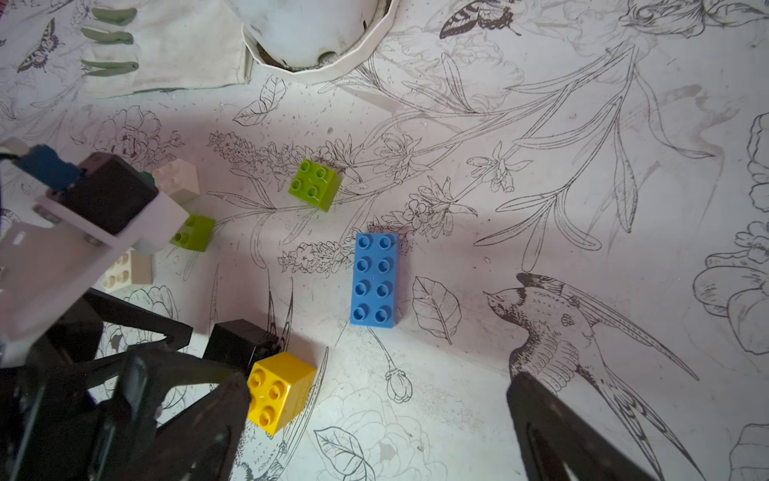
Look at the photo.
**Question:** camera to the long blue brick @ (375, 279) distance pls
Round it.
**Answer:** approximately 20 cm

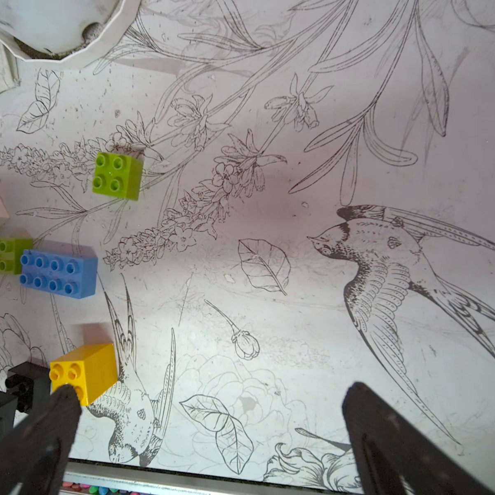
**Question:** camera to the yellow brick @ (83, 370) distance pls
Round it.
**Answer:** approximately 21 cm

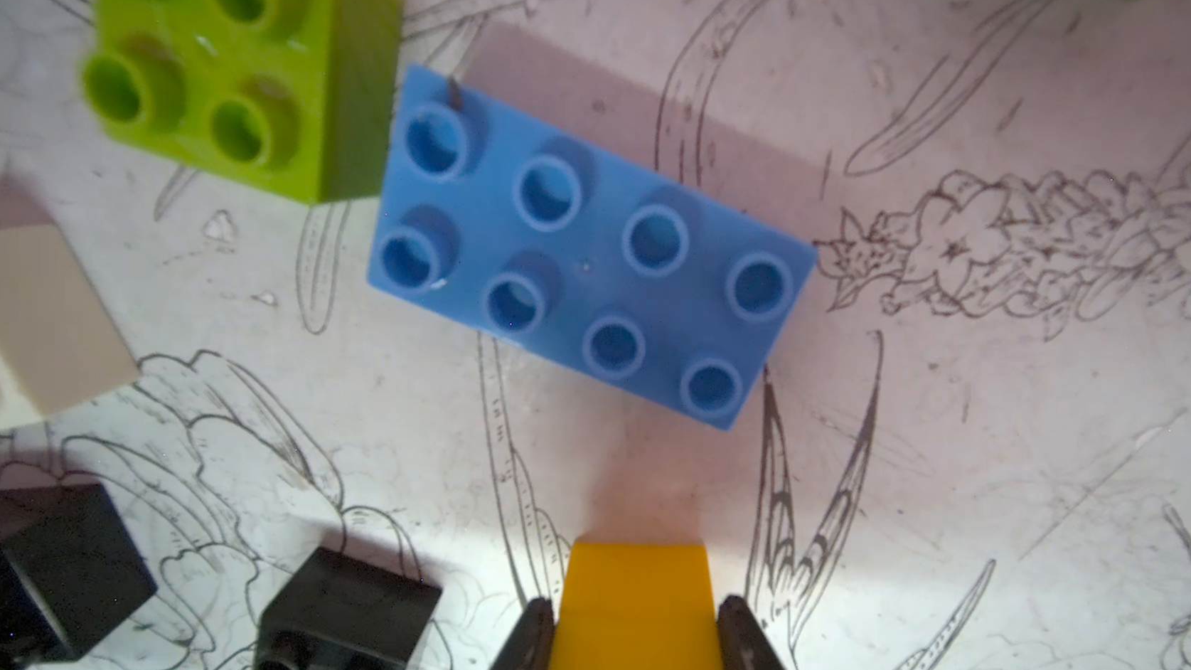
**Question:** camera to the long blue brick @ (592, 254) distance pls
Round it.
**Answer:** approximately 7 cm

